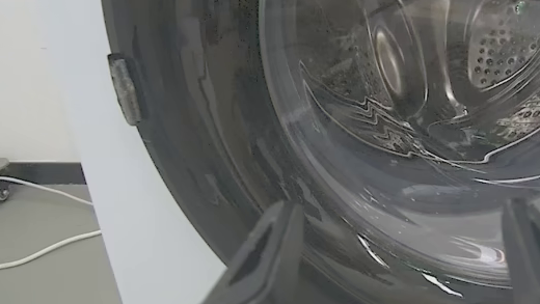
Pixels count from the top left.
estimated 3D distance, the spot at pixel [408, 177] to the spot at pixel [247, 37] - 181 millimetres
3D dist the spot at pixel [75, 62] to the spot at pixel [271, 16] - 142 millimetres
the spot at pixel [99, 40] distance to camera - 397 millimetres
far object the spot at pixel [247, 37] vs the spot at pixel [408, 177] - the spot at pixel [408, 177]
